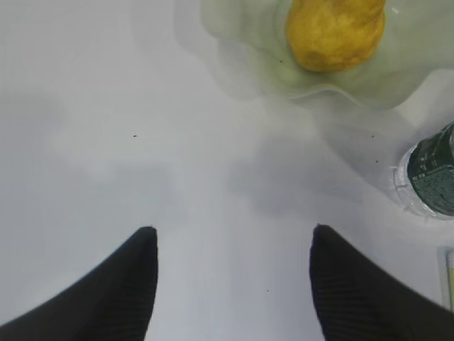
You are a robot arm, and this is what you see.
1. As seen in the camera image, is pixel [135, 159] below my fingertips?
No
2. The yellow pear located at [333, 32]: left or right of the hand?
Right
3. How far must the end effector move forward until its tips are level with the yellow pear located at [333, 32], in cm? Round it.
17cm
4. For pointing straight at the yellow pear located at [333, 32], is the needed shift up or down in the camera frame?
Up
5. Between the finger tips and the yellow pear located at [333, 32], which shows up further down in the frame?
The finger tips
